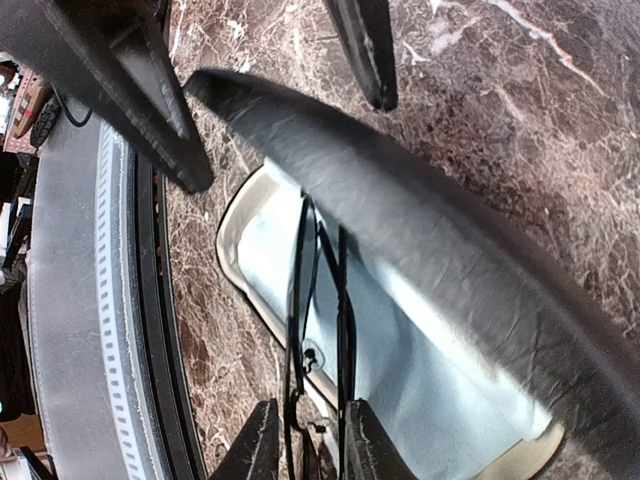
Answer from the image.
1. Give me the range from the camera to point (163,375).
20.4 centimeters
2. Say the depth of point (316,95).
15.8 centimeters
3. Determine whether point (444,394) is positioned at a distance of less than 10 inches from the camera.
yes
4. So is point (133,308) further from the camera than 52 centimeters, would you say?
no
